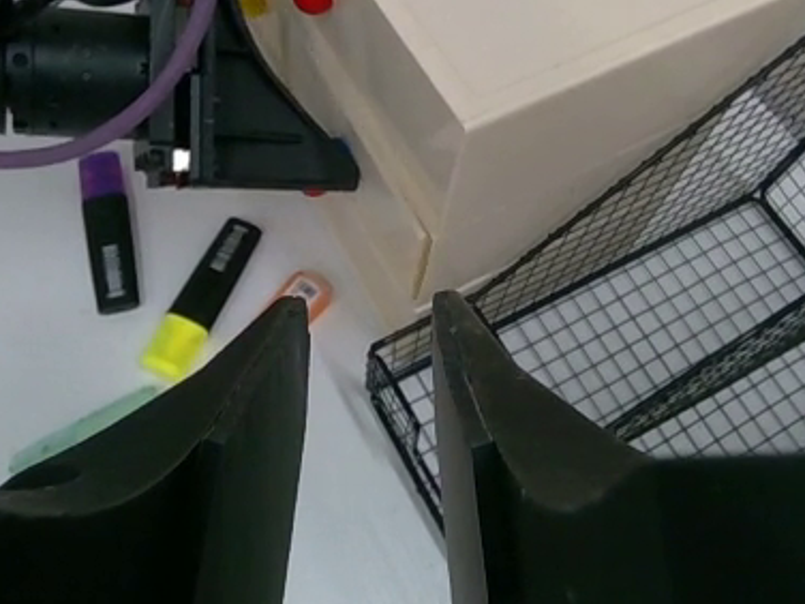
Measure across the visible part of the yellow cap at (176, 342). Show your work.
Real span ≈ 3.4 cm
Endpoints: (160, 376), (188, 320)
Apparent span = √((188 − 160)² + (376 − 320)²) = 63 px
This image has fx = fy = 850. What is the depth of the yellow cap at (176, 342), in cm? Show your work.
Distance = focal length × real span / apparent span = 850 × 3.4 / 63 = 45.9 cm
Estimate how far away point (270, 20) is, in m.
0.458
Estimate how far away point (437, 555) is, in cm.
44.2
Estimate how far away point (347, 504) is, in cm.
45.2
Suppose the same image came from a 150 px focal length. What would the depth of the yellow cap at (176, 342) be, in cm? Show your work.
Distance = focal length × real span / apparent span = 150 × 3.4 / 63 = 8.1 cm
